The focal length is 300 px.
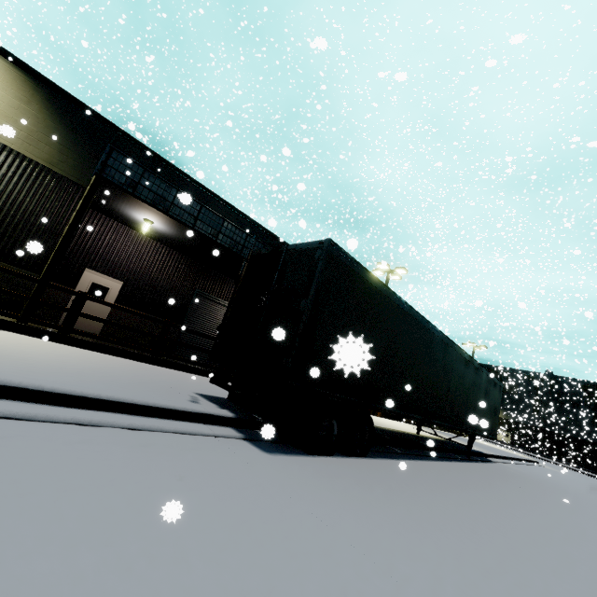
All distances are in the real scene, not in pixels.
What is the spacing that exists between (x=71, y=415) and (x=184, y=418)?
162 cm

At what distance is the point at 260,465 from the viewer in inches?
160

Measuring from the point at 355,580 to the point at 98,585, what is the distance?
176 cm

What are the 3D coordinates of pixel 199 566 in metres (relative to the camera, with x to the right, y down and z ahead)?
(-0.64, 1.72, 1.91)

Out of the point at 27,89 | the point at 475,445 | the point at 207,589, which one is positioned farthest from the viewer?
the point at 475,445

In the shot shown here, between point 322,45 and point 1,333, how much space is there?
857 centimetres

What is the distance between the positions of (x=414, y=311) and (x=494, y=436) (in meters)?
11.1

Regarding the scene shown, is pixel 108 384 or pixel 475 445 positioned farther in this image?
pixel 475 445

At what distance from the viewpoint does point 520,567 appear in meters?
3.40

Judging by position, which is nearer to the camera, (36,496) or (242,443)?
(36,496)

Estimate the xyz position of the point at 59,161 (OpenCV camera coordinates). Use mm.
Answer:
(-8304, -4743, 10359)

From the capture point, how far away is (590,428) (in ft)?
178

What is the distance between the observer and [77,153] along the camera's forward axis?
35.1ft

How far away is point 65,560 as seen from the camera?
1.64 meters

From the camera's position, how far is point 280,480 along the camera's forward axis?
377cm

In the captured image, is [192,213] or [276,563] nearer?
[276,563]

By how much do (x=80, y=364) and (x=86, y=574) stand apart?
17.7 feet

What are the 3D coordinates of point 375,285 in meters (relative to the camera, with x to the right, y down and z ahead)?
(1.75, -0.29, 6.80)

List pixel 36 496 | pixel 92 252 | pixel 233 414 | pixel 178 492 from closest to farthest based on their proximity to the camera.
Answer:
1. pixel 36 496
2. pixel 178 492
3. pixel 233 414
4. pixel 92 252

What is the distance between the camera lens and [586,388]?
56688 mm

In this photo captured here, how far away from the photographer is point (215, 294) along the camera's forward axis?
1655 cm

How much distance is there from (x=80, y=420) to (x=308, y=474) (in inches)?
121

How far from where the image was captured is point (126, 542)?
1.92 meters
